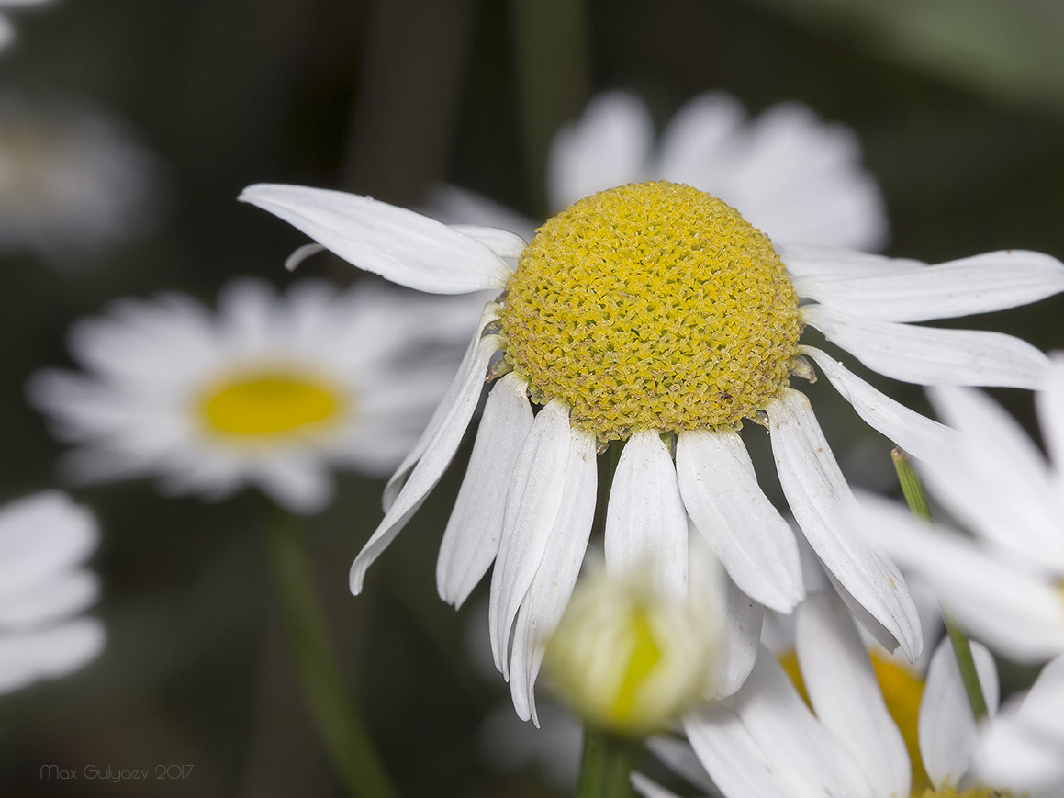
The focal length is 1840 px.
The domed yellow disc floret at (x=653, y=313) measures 1.3 centimetres across.
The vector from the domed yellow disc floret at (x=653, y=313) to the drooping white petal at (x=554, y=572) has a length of 1.3 centimetres.
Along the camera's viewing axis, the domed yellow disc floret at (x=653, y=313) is 8.2 centimetres out.
